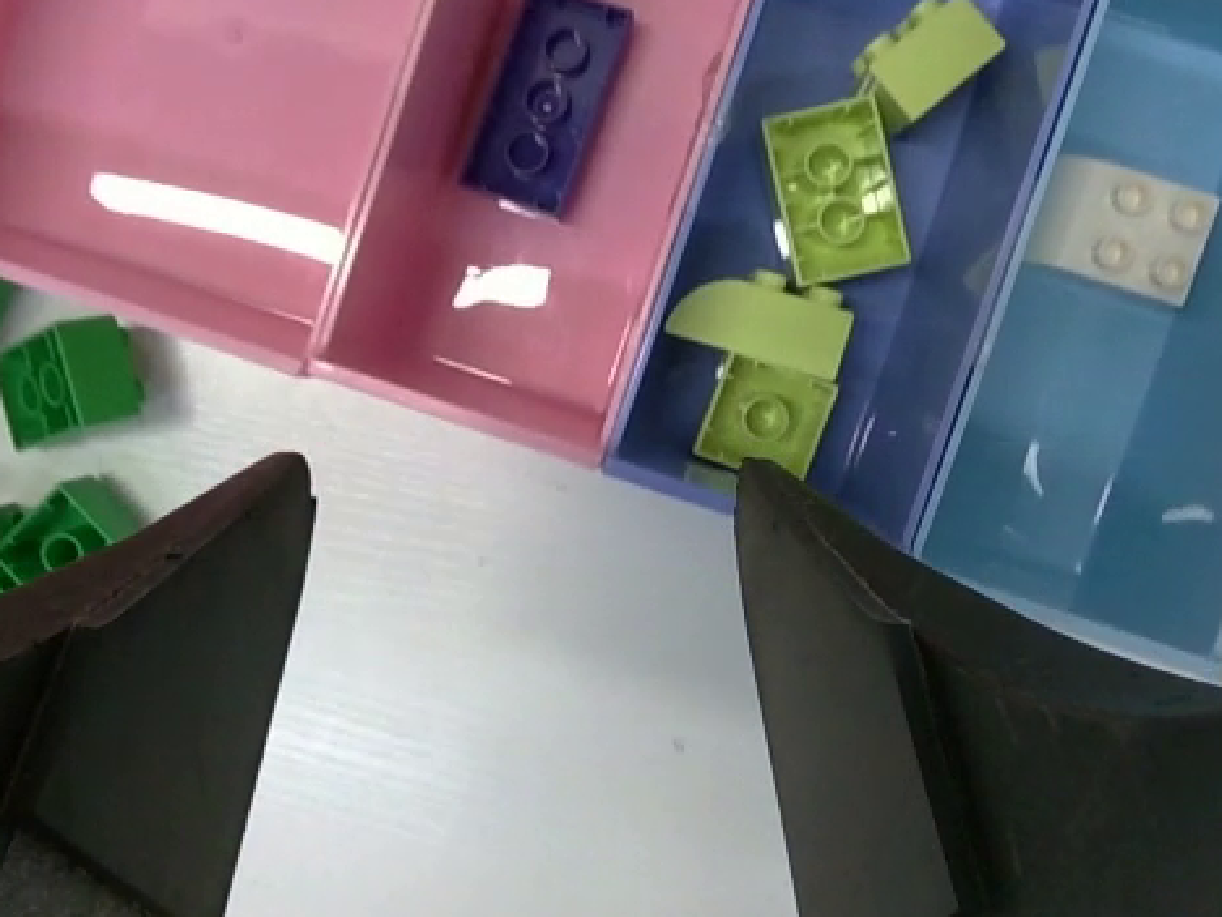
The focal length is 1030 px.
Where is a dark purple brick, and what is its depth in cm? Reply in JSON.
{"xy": [549, 92], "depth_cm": 30.0}
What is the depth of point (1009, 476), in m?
0.300
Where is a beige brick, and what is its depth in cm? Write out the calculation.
Position in the image: (1124, 228)
Endpoints: (1105, 283), (1140, 174)
Span in pixels = √((1140 − 1105)² + (283 − 174)²) = 114 px
Real span ≈ 3.1 cm
Distance from the camera = focal length × real span ÷ span in pixels = 1030 × 3.1 ÷ 114 = 28.0 cm
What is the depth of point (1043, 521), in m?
0.299
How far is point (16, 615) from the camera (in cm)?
8.6
